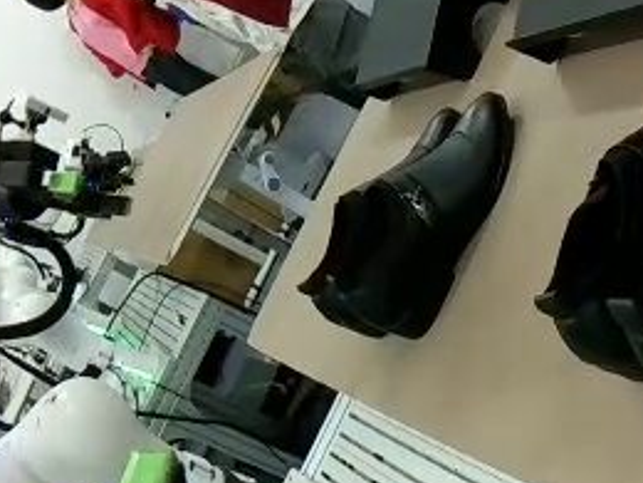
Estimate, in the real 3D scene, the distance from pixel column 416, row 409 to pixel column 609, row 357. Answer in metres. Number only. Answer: 0.28
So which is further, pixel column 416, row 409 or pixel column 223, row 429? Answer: pixel column 223, row 429
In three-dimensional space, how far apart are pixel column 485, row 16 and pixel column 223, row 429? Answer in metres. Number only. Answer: 1.41
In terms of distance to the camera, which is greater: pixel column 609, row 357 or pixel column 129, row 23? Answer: pixel column 129, row 23
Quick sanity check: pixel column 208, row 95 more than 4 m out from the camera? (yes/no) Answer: No
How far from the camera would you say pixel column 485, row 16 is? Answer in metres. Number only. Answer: 1.08
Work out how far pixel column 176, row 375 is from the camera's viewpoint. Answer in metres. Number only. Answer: 2.14
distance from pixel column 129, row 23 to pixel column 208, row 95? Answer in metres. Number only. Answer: 2.15
